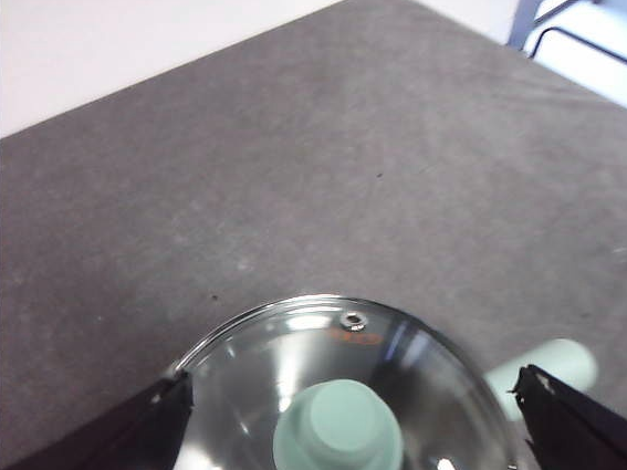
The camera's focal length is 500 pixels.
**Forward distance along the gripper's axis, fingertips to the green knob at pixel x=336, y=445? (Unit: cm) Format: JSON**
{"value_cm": 3.5}

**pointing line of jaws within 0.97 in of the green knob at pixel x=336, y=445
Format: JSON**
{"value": false}

